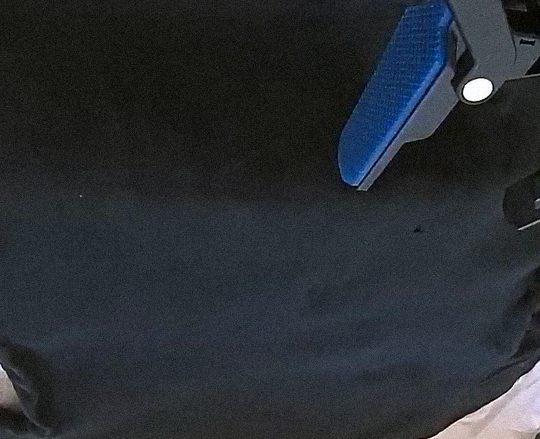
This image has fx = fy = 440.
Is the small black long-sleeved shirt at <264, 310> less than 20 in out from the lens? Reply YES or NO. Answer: YES
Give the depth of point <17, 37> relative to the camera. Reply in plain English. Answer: 5.6 in or so.
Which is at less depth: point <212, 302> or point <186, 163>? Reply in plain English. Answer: Point <186, 163> is nearer.
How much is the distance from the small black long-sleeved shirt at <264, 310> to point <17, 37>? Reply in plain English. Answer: It's about 7.2 in.
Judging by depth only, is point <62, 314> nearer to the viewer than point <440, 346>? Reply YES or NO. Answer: YES
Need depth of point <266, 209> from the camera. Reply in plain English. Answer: Looks like 7.8 in.
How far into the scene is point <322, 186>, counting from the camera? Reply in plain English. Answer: Somewhere near 7.8 in.
